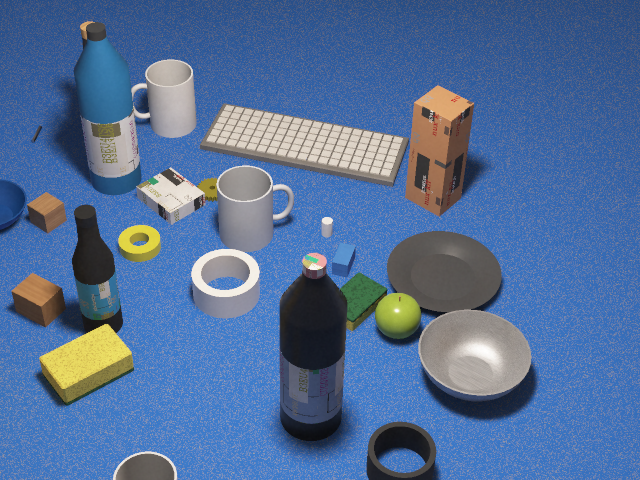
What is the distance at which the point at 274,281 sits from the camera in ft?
5.922

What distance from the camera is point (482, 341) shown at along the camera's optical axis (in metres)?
1.702

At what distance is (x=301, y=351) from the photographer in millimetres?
1452

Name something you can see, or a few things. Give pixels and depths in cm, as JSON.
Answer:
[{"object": "bottle", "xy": [312, 352], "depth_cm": 145.0}, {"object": "keyboard", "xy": [306, 144], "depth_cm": 203.2}]

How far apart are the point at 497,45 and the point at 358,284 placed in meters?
0.774

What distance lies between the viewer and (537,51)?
7.520 feet

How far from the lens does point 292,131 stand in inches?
81.05

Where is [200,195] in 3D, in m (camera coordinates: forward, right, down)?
(1.910, -0.202, -0.075)

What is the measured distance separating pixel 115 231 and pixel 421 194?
520mm

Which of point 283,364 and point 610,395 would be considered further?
point 610,395

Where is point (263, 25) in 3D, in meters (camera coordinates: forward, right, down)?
(2.341, -0.117, -0.445)

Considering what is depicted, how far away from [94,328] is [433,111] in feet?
2.063

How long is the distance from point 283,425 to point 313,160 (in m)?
0.574

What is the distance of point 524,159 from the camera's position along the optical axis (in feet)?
6.695

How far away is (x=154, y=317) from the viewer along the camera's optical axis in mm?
1743

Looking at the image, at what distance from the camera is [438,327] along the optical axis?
5.538 feet

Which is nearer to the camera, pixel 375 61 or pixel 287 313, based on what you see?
pixel 287 313

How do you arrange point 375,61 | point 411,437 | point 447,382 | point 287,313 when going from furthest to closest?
point 375,61, point 447,382, point 411,437, point 287,313
